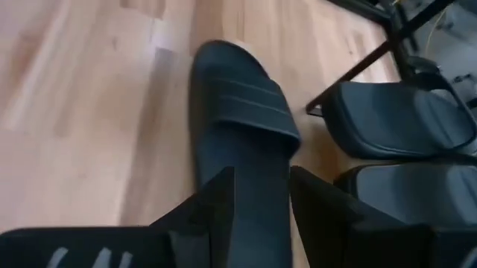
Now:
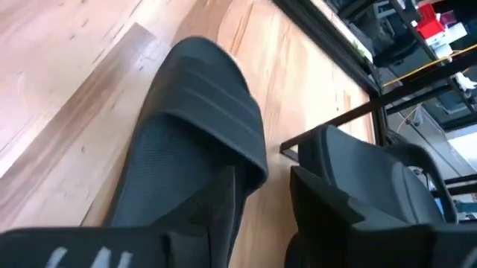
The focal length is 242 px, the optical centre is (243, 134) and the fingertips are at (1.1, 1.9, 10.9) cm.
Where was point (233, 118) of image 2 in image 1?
[263, 106]
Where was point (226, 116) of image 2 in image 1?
[258, 106]
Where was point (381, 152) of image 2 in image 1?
[400, 87]
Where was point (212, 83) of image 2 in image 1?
[238, 83]
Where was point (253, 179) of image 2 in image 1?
[290, 147]
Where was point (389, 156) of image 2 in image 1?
[408, 88]
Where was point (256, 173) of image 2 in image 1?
[291, 141]
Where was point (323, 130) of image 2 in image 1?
[338, 89]
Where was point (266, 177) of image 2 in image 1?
[300, 141]
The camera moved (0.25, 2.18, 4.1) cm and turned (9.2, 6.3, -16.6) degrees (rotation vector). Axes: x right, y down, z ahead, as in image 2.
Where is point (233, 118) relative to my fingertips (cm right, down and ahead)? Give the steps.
In image 1: (263, 106)
Lens distortion: small
With the camera's turn undone = (263, 106) rotated by (-9.2, -6.3, 16.6) degrees = (238, 148)
Shift in y = 148 − 118 = 30 px
Pixels from centre = 148 − 134 = 14 px
Depth = (focal length × move down − pixels from centre × move ahead) / shift = (242 × 2.18 − 14 × 4.1) / 30 = (527.56 − 57.4) / 30 = 470.16 / 30 = 15.7 cm
Right of the camera = (x − centre x) × depth / focal length = (233 − 243) × 15.7 / 242 = -0.6 cm
Down from the camera = (y − centre y) × depth / focal length = (118 − 134) × 15.7 / 242 = -1.0 cm
Offset = (right, down, depth) − fingertips = (-0.6, -1.0, 15.7) − (1.1, 1.9, 10.9) = (-1.7, -2.9, 4.8) cm
Between the fingers? no
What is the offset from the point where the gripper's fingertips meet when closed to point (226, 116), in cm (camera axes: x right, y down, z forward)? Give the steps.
In image 1: (258, 106)
Lens distortion: small
With the camera's turn undone = (258, 106) rotated by (-9.2, -6.3, 16.6) degrees = (233, 146)
Shift in y = 146 − 116 = 30 px
Pixels from centre = 146 − 134 = 12 px
Depth = (focal length × move down − pixels from centre × move ahead) / shift = (242 × 2.18 − 12 × 4.1) / 30 = (527.56 − 49.2) / 30 = 478.36 / 30 = 15.9 cm
Right of the camera = (x − centre x) × depth / focal length = (226 − 243) × 15.9 / 242 = -1.1 cm
Down from the camera = (y − centre y) × depth / focal length = (116 − 134) × 15.9 / 242 = -1.2 cm
Offset = (right, down, depth) − fingertips = (-1.1, -1.2, 15.9) − (1.1, 1.9, 10.9) = (-2.2, -3.1, 5.0) cm
Between the fingers? no
